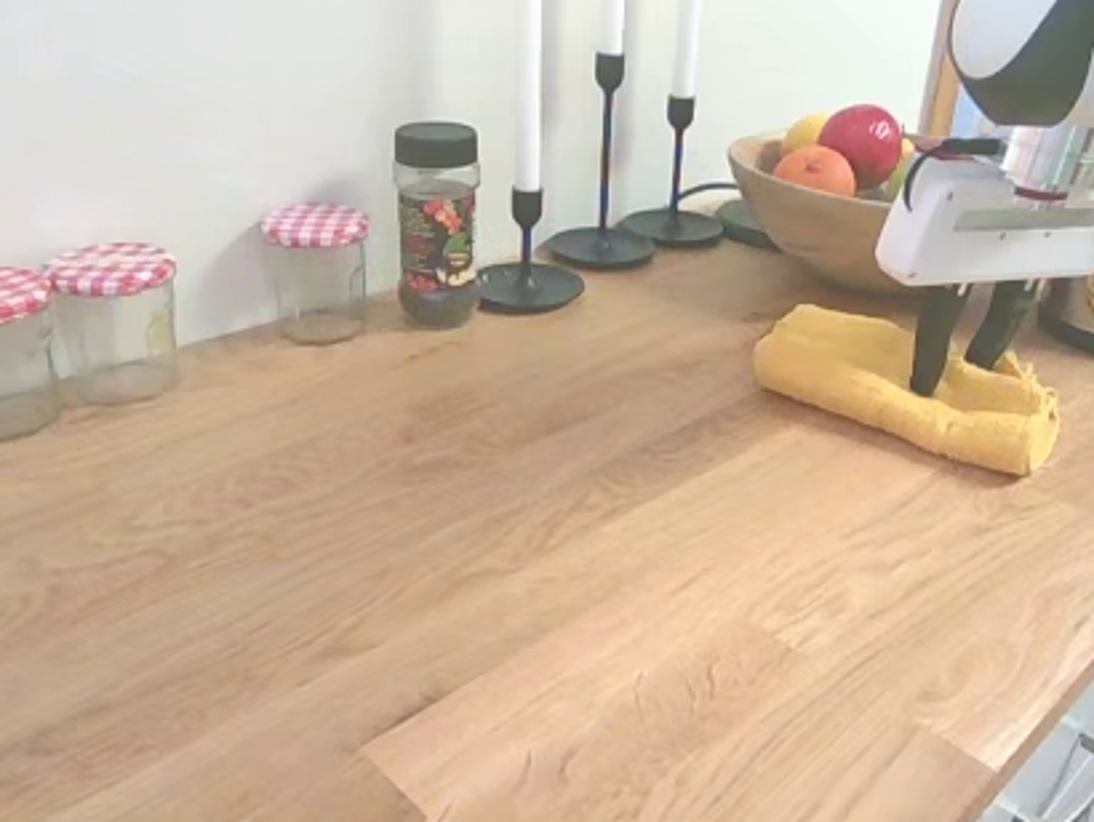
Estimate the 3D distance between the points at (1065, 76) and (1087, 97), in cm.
2.4
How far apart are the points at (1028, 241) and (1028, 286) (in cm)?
4.8
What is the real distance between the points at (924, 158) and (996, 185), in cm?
5.8
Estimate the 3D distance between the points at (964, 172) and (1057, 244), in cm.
11.5
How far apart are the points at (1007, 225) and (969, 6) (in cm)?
19.0
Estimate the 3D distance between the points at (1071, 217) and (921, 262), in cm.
13.7
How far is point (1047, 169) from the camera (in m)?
0.659
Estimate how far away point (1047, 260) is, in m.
0.731
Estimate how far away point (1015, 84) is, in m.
0.536
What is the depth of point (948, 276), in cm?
69.2
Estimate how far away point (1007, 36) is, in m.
0.531
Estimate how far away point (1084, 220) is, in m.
0.733
